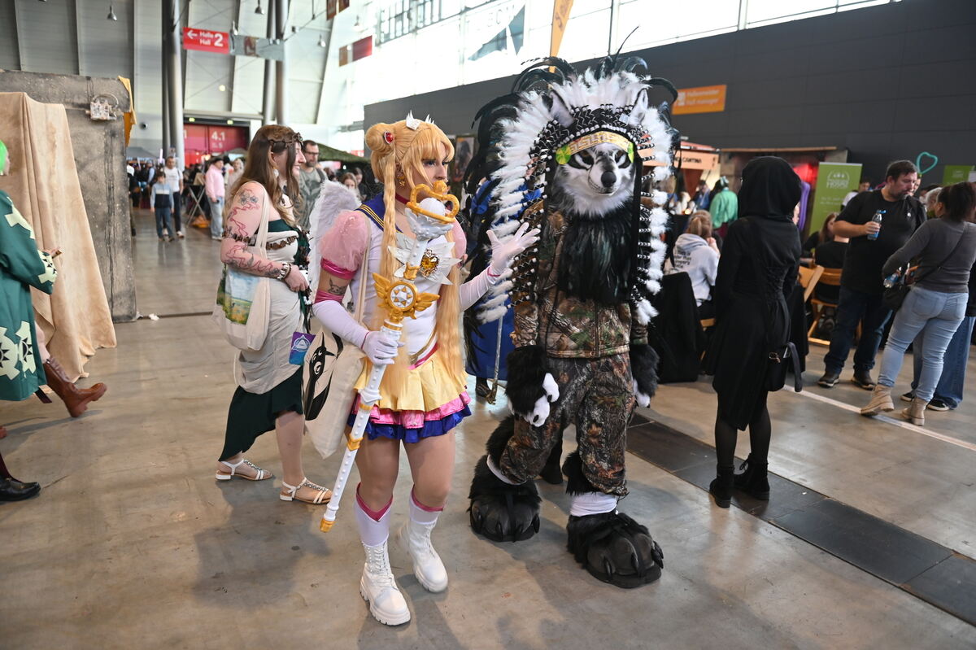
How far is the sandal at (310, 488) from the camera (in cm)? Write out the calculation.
Endpoints: (281, 487), (331, 494)
Physical size ≈ 24.2 cm
Size in pixels = sqrt((331 - 281)^2 + (494 - 487)^2) = 50 px
Focal length ≈ 650 px
Distance from the camera = focal length * physical size / size in pixels = 650 * 24.2 / 50 = 314.6 cm
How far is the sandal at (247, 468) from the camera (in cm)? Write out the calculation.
Endpoints: (215, 474), (272, 475)
Physical size ≈ 30.2 cm
Size in pixels = sqrt((272 - 215)^2 + (475 - 474)^2) = 57 px
Distance from the camera = focal length * physical size / size in pixels = 650 * 30.2 / 57 = 344.4 cm
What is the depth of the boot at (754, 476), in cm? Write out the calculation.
Endpoints: (752, 458), (752, 498)
Physical size ≈ 21.1 cm
Size in pixels = 498 - 458 = 40 px
Distance from the camera = focal length * physical size / size in pixels = 650 * 21.1 / 40 = 342.9 cm
